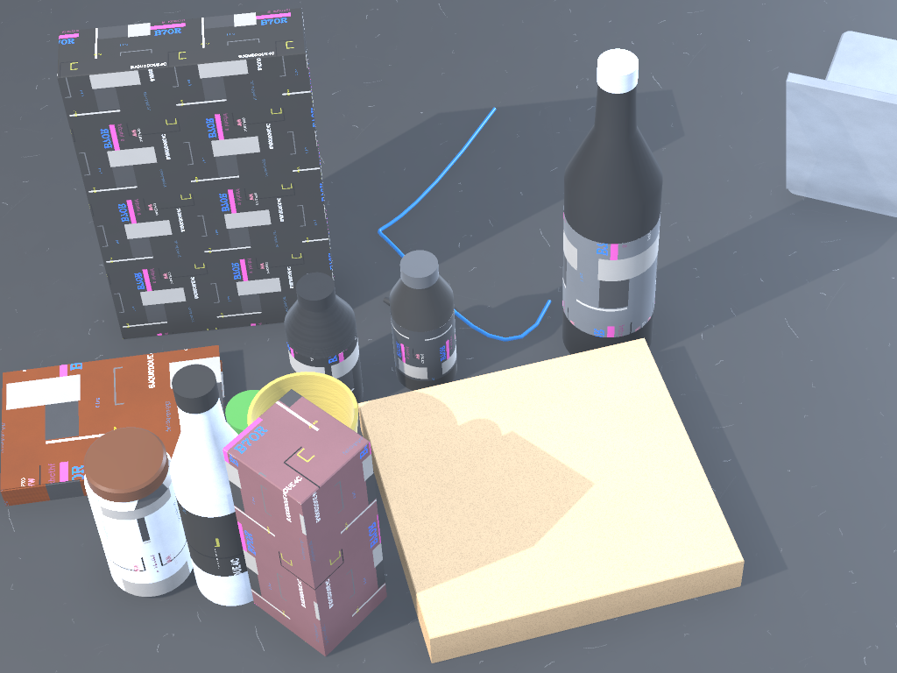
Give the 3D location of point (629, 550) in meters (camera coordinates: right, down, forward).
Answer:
(0.135, 0.160, 1.424)

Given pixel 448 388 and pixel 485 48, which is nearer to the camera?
pixel 448 388

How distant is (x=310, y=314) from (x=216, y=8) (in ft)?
1.797

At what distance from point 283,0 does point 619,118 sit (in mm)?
618

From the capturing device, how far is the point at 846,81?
179.2cm

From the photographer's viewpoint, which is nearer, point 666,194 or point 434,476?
point 434,476

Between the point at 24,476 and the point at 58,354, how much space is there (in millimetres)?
146

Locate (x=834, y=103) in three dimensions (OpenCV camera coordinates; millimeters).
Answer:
(310, -187, 1528)

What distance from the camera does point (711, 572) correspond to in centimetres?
141.5

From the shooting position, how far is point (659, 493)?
145.7 cm

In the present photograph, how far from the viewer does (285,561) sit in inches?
53.18

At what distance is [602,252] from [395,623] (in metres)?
0.327

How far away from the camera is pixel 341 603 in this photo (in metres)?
1.389

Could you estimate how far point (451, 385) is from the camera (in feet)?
5.039

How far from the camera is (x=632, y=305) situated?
60.33 inches

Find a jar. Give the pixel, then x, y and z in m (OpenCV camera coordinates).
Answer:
(137, 511), at (-0.223, 0.125, 1.366)

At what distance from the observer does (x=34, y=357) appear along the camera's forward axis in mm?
1618

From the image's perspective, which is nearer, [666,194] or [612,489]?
[612,489]
